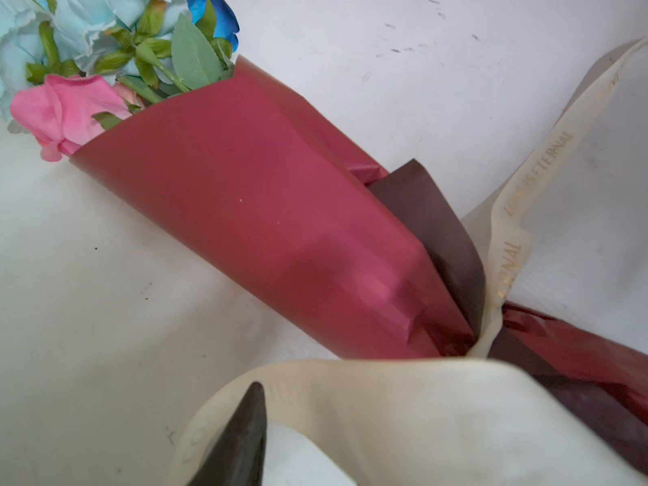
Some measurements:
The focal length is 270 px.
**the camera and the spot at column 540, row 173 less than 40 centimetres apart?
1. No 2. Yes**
2. Yes

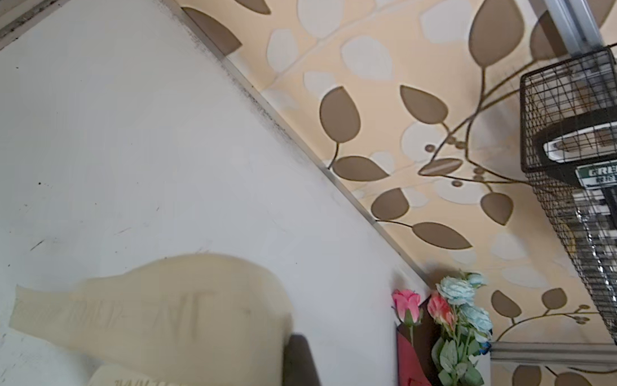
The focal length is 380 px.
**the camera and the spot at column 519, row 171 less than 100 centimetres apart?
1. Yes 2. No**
1. Yes

